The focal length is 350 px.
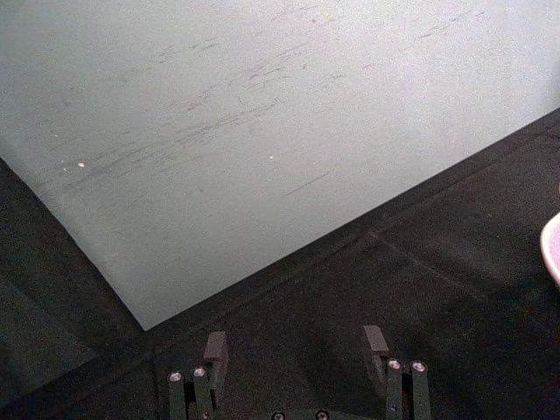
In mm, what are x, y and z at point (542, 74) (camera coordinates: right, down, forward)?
(685, -341, 897)

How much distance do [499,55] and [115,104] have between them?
2.861 ft

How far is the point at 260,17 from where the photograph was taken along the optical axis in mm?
620

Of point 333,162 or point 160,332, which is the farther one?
point 333,162

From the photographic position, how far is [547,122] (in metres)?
0.481

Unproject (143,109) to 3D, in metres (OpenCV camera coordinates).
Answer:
(-0.243, -0.167, 0.603)

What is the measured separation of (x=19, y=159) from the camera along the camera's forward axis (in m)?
0.564

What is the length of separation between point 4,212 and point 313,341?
501mm

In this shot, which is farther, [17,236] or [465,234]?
[17,236]

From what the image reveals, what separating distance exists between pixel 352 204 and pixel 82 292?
583mm

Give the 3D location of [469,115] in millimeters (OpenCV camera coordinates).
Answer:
(472, -223, 858)

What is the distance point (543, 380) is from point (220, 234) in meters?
0.587

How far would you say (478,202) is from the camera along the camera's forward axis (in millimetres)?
392

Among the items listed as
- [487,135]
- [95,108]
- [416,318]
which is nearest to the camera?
[416,318]

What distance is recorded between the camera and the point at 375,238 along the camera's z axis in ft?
1.279

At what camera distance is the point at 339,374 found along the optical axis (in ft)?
0.885

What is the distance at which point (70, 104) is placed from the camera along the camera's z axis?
56.3 centimetres

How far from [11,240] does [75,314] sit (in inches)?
6.42

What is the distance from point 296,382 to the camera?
0.271 metres

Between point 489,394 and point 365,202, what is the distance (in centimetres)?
61.8

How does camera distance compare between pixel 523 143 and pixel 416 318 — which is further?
pixel 523 143

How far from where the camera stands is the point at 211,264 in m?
0.745

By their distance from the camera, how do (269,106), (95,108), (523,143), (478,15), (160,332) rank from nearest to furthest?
(160,332)
(523,143)
(95,108)
(269,106)
(478,15)
